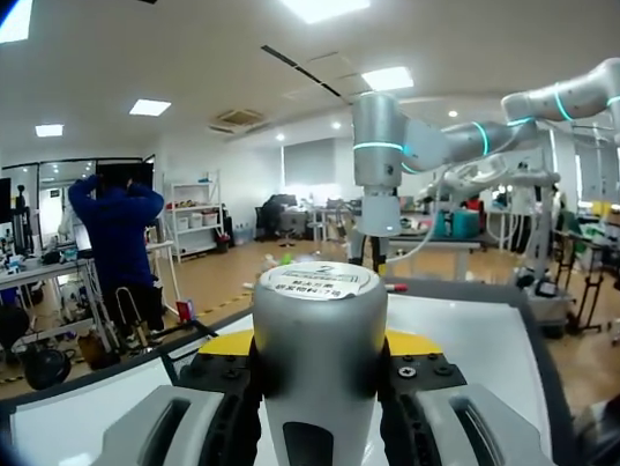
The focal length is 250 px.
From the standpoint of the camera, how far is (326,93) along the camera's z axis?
3.263 metres

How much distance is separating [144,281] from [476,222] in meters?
2.212

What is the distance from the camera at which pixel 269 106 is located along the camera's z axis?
372.0 centimetres

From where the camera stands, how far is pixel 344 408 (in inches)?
2.80

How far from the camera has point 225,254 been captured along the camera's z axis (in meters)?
4.581

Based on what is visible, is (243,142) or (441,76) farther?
(243,142)

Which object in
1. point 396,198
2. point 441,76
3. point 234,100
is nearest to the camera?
point 396,198

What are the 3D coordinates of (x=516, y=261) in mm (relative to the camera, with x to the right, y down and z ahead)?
(3029, 453, 2634)

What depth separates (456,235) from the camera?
1331 mm

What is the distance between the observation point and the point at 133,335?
1303mm

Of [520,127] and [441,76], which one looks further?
[441,76]

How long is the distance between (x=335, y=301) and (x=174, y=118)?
4.655 metres

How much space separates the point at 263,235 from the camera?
19.148 ft

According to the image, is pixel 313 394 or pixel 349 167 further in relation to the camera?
pixel 349 167

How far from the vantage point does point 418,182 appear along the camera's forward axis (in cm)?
458.0

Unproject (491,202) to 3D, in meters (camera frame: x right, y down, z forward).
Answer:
(3.429, -0.557, 3.691)

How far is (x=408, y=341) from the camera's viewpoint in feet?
0.279

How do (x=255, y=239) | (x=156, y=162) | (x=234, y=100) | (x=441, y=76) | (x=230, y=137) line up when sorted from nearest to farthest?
(x=441, y=76) < (x=234, y=100) < (x=156, y=162) < (x=230, y=137) < (x=255, y=239)

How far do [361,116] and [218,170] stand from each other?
4994 millimetres

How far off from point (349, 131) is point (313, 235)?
246.5cm

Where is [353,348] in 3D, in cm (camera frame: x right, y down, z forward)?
(1.3, 3.7, 7.1)

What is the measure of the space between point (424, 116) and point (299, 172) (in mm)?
3089

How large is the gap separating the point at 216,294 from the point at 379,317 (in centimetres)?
291.3
